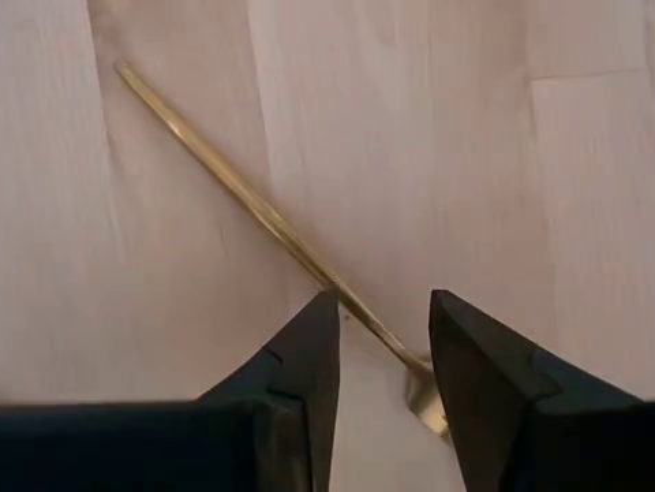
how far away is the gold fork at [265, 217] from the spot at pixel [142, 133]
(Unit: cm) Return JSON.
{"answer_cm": 4.6}
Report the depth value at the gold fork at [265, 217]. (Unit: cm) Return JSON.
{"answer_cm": 14.3}
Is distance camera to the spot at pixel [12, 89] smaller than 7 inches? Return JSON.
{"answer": true}
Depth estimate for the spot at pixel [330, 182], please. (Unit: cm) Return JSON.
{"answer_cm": 14.5}
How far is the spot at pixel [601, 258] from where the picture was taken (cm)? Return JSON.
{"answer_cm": 15.7}
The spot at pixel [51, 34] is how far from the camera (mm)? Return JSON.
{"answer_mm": 134}
